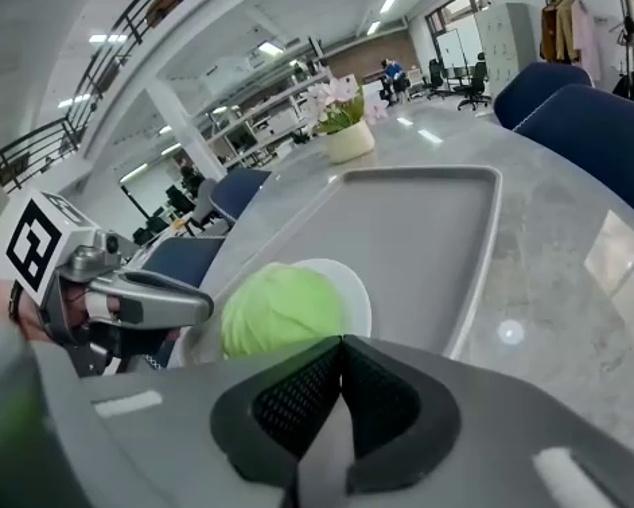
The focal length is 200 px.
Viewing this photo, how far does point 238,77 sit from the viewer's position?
198.7 cm

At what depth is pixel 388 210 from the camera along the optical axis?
251 millimetres

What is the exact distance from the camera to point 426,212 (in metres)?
0.215

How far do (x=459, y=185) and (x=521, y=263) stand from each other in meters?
0.128

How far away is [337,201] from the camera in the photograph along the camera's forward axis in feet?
1.072

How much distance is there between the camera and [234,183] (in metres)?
0.804

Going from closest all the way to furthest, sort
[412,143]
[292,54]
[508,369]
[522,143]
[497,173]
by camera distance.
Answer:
1. [508,369]
2. [497,173]
3. [522,143]
4. [412,143]
5. [292,54]

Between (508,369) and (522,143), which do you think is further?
(522,143)

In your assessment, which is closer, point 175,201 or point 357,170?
point 357,170

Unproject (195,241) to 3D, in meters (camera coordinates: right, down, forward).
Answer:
(-0.371, -0.032, 0.587)

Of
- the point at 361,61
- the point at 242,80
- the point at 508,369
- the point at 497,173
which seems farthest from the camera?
the point at 361,61

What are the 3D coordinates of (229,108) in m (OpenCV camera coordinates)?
(-1.306, -2.022, 2.415)

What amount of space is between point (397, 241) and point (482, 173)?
14.4 centimetres

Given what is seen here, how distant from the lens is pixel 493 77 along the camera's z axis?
6.219 ft

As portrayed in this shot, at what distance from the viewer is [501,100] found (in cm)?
45.8

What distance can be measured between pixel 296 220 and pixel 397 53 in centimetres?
630.9

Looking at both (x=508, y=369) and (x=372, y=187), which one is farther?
(x=372, y=187)

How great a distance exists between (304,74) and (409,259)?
9.211 ft

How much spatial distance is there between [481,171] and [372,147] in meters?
0.324

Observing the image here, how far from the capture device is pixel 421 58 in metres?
3.578

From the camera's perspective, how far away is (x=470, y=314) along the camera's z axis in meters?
0.111

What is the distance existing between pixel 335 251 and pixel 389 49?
20.692 ft

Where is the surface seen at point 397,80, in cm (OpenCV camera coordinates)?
(176.2, -401.4, 349.5)
